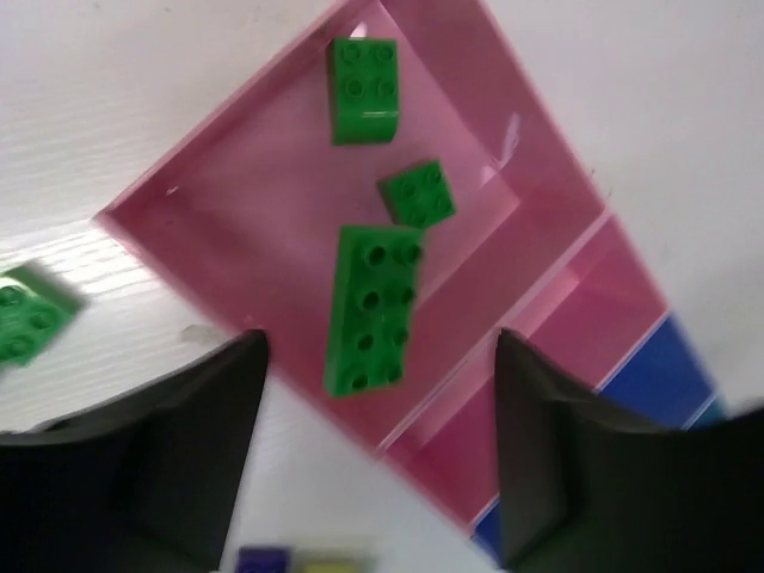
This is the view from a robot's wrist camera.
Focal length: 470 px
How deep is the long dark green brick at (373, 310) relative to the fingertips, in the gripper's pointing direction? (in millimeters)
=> 15 mm
